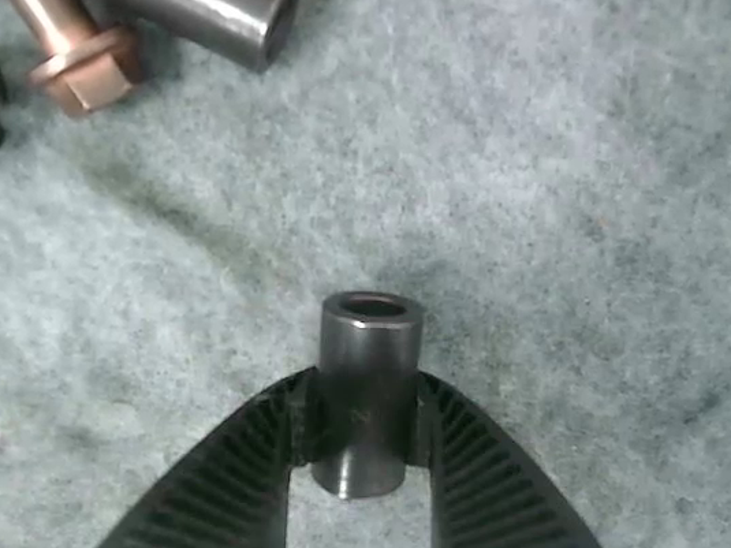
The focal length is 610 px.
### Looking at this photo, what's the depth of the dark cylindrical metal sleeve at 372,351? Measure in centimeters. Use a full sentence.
The camera is separated from the dark cylindrical metal sleeve at 372,351 by 10.7 centimeters.

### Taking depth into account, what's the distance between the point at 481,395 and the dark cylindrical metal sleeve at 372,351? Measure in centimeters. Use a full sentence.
Measured point to point, the point at 481,395 and the dark cylindrical metal sleeve at 372,351 are 3.6 centimeters apart.

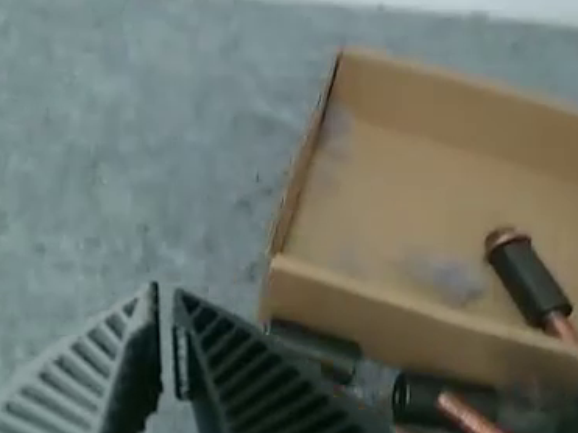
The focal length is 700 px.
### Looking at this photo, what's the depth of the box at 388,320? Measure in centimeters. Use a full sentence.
The camera is separated from the box at 388,320 by 25.5 centimeters.

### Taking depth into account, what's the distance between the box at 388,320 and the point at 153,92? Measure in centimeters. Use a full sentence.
Measured point to point, the box at 388,320 and the point at 153,92 are 20.7 centimeters apart.

